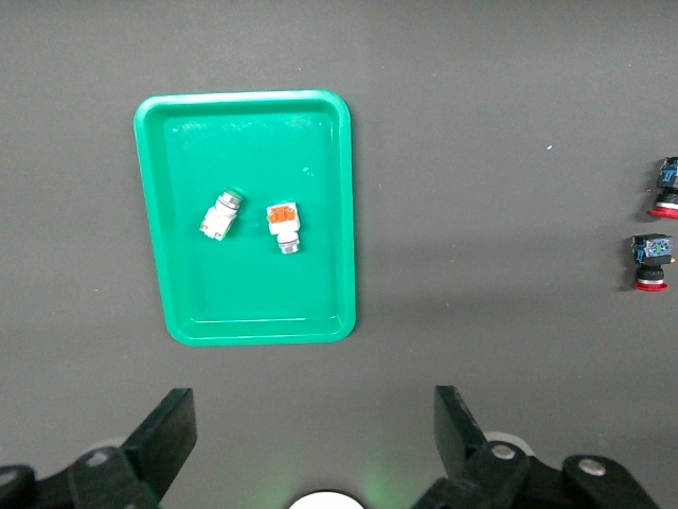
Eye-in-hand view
Query: How far sideways must you move the gripper to be aligned with the green tray at [277, 147]?
(A) left by 7 centimeters
(B) right by 7 centimeters
Result: A
Query: Ignoring left-right and up-down, how far ahead of the fingers along the gripper's pointing direction is the green tray at [277, 147]?
(A) 114 centimeters
(B) 22 centimeters
(C) 38 centimeters
(D) 66 centimeters
Result: C
